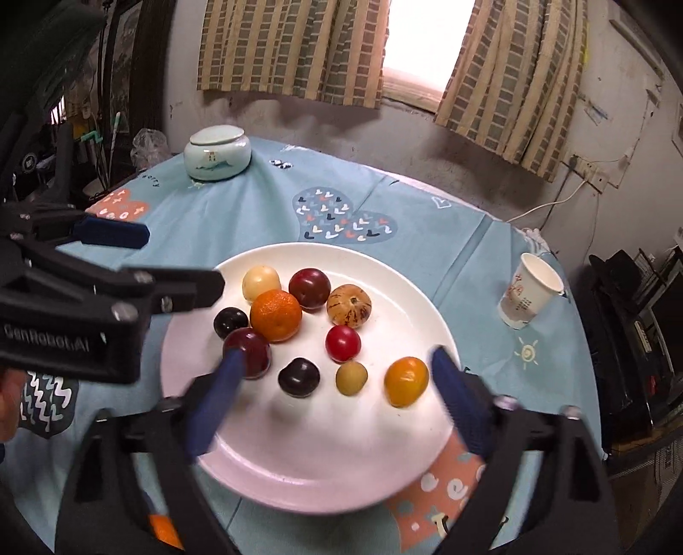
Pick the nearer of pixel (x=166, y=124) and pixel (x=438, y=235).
pixel (x=438, y=235)
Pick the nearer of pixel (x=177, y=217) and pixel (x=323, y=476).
pixel (x=323, y=476)
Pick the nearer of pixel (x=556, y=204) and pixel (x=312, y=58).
pixel (x=312, y=58)
